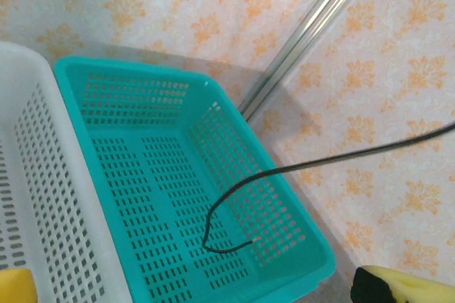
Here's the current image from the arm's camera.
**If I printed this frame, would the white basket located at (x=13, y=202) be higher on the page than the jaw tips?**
Yes.

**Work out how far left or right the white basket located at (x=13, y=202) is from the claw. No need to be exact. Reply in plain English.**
The lateral offset of the white basket from the gripper fingertips is 0.19m left.

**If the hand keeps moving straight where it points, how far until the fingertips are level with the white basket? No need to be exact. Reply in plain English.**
The gripper's remaining advance to be level with the white basket is 0.23m.

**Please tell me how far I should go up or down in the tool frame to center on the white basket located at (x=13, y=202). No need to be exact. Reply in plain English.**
The up/down offset of the white basket located at (x=13, y=202) from the tool axis, in the gripper's frame, is 0.12m down.

